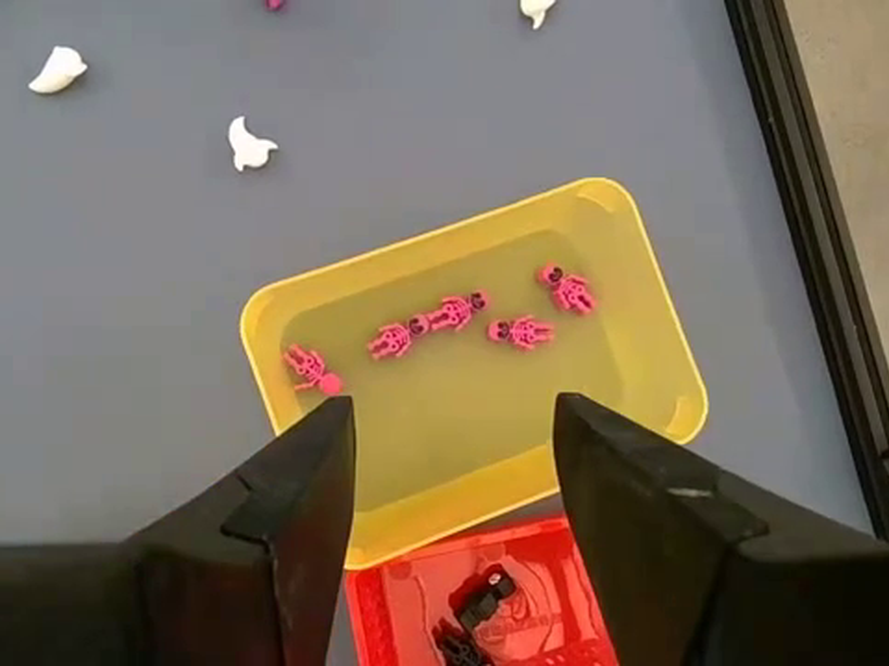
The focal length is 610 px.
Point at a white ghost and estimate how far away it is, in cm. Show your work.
Pixel: (252, 148)
Edges: (228, 133), (264, 162)
Size in the image = sqrt((264 - 228)^2 + (162 - 133)^2) = 46 px
Physical size: about 2.6 cm
Depth = focal length * physical size / size in the image = 610 * 2.6 / 46 = 34.5 cm
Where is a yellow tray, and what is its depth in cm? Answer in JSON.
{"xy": [454, 404], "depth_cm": 32.3}
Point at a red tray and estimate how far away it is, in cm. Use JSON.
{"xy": [543, 629], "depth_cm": 31.8}
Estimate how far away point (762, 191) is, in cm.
34.6
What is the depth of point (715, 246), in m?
0.341
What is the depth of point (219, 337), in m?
0.319
